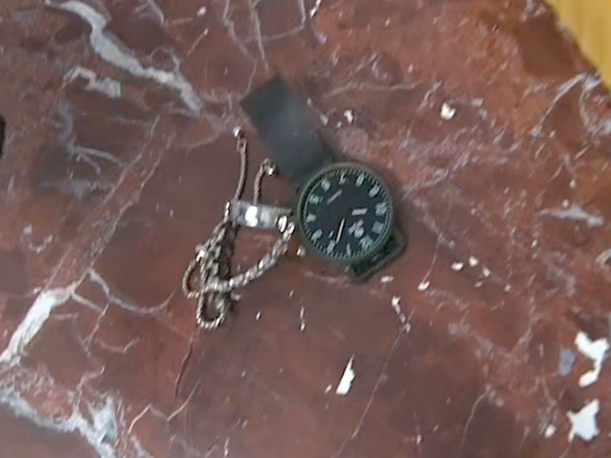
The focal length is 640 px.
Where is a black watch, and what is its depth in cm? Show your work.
Position in the image: (345, 211)
Opposite edges: (245, 112), (393, 260)
Apparent span = √((393 - 245)² + (260 - 112)²) = 209 px
True span ≈ 8.1 cm
Distance = focal length · true span / apparent span = 640 · 8.1 / 209 = 24.8 cm
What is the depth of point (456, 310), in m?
0.240
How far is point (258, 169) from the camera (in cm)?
28.3
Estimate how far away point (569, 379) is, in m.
0.223
